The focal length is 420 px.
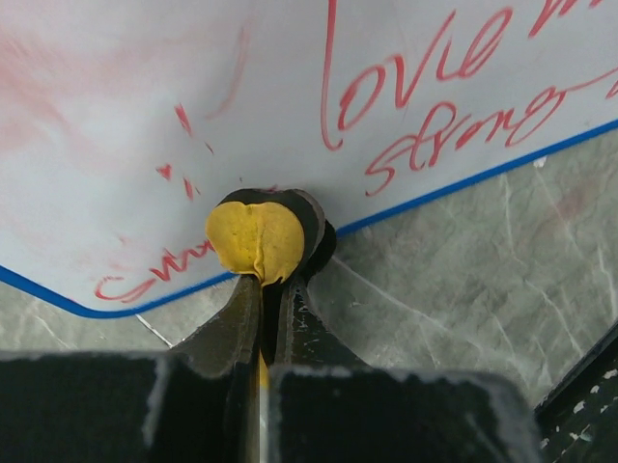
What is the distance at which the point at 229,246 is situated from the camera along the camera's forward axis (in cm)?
12.7

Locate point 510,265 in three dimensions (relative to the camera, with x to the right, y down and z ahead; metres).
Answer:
(0.087, 0.015, 0.183)

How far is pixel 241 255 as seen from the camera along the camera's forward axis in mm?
126

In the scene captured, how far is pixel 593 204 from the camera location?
0.596ft

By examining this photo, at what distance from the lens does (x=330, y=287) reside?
0.185 m

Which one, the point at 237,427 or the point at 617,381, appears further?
the point at 617,381

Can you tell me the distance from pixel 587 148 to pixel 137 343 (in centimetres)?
21.7

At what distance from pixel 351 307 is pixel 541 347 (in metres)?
0.084

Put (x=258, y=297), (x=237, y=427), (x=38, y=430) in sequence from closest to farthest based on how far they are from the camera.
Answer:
(x=38, y=430)
(x=237, y=427)
(x=258, y=297)

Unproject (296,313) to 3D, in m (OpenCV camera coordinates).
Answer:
(-0.003, 0.020, 0.103)

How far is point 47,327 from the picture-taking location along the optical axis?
189mm

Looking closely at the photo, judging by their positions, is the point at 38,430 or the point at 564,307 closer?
the point at 38,430

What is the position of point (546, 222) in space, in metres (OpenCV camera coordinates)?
(0.102, -0.004, 0.182)

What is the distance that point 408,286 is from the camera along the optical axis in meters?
0.184

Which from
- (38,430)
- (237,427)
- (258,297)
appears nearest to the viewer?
(38,430)

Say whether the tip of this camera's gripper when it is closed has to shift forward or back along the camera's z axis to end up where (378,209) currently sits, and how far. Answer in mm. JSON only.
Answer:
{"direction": "forward", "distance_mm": 31}

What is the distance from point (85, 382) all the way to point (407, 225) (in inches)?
6.41

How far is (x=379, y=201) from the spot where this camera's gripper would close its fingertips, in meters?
0.059

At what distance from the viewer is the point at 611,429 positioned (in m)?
0.180

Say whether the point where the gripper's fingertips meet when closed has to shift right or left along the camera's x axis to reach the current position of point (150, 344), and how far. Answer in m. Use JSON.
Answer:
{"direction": "left", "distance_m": 0.062}

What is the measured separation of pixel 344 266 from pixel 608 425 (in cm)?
13.2

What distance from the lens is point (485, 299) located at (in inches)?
7.21

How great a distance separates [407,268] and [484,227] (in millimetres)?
38

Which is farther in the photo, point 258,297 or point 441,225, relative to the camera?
point 441,225

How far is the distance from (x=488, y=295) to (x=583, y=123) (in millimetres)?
83

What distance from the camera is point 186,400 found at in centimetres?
4.5

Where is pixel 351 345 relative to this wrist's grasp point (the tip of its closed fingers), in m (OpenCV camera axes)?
(0.030, 0.032, 0.036)
